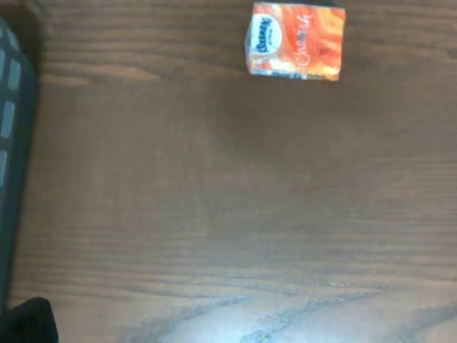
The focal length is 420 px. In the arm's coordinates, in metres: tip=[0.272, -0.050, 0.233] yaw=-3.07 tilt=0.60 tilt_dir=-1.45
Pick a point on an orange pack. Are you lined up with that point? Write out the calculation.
Orange pack: at (296, 30)
Going straight down, the gripper lands at: (261, 259)
Offset right in the image ≈ 0.025 m
Offset up in the image ≈ 0.176 m
Image right, in the arm's axes = (cos(yaw), sin(yaw)) = (cos(-3.07), sin(-3.07)) = (-0.997, -0.072)
Image up, in the arm's axes = (-sin(yaw), cos(yaw)) = (0.072, -0.997)
Move = offset right × image right + offset up × image up = 0.025 × (-0.997, -0.072) + 0.176 × (0.072, -0.997) = (-0.012, -0.177) m
New position = tip + move = (0.272, -0.050) + (-0.012, -0.177) = (0.260, -0.227) m
Length of the move = √((-0.012)² + (-0.177)²) = 0.177 m
Lined up (within 0.02 m)? 0.177 ≥ 0.02, so no
